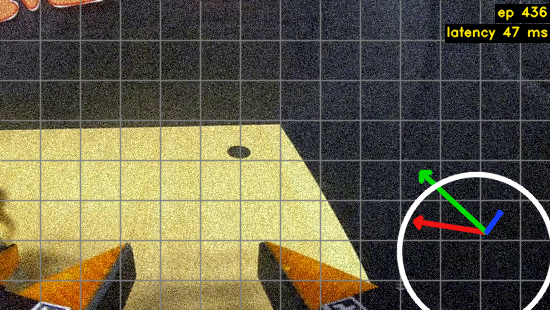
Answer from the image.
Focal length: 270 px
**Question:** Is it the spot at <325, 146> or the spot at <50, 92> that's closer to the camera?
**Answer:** the spot at <50, 92>

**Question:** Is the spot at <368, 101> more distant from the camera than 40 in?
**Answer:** no

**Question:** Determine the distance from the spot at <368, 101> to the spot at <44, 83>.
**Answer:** about 31.9 in

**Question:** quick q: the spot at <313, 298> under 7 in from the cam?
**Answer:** yes

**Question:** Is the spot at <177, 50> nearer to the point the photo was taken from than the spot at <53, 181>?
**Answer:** no

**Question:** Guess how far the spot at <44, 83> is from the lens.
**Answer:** about 16.9 in

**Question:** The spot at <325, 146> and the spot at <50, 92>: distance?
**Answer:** about 30.2 in

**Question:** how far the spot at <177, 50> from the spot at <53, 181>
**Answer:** about 16.6 in

